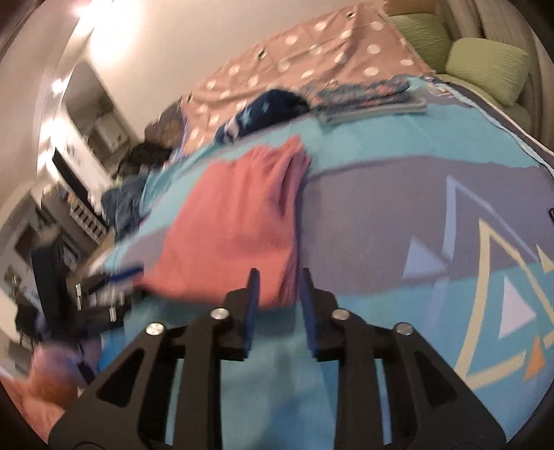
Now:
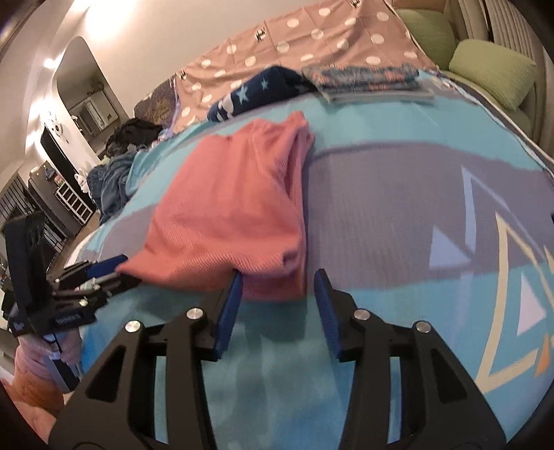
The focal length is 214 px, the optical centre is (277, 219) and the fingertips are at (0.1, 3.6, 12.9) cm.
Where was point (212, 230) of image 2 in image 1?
[217, 249]
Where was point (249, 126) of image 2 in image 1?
[251, 152]
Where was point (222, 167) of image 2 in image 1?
[227, 191]
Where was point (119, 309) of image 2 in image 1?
[137, 318]
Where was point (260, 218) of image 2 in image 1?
[258, 238]
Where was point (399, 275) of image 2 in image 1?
[374, 284]
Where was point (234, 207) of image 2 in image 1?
[237, 228]
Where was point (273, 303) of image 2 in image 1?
[267, 312]
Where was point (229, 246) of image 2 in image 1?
[231, 263]
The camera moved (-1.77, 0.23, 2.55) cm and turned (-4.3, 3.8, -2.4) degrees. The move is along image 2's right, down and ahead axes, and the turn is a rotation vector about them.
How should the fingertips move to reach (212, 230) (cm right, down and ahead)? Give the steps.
Same point in image 1: (217, 249)
Lens distortion: small
Corrected for the turn = (217, 249) rotated by (4.3, -3.8, 2.4) degrees = (201, 230)
Disparity in x = 201 - 212 = -11 px
Pixels from centre = 201 - 277 = -76 px
Depth = (focal length * move right - pixels from centre * move ahead) / disparity = (214 * (-1.77) - (-76) * 2.55) / (-11) = (-378.78 - (-193.8)) / (-11) = -184.98 / (-11) = 16.8 cm
Right of the camera ~ -5.3 cm
Down from the camera ~ 0.9 cm
From the fingertips = (right, down, depth) - fingertips = (-5.3, 0.9, 16.8) - (0.1, 3.6, 12.9) = (-5.4, -2.7, 3.9) cm
Between the fingers? no
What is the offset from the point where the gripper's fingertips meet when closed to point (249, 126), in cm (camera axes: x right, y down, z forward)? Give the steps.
Same point in image 1: (251, 152)
Lens distortion: small
Corrected for the turn = (251, 152) rotated by (4.3, -3.8, 2.4) degrees = (239, 132)
Disparity in x = 239 - 249 = -10 px
Pixels from centre = 239 - 277 = -38 px
Depth = (focal length * move right - pixels from centre * move ahead) / disparity = (214 * (-1.77) - (-38) * 2.55) / (-10) = (-378.78 - (-96.9)) / (-10) = -281.88 / (-10) = 28.2 cm
Right of the camera ~ -4.0 cm
Down from the camera ~ -13.2 cm
From the fingertips = (right, down, depth) - fingertips = (-4.0, -13.2, 28.2) - (0.1, 3.6, 12.9) = (-4.1, -16.8, 15.3) cm
Between the fingers? no
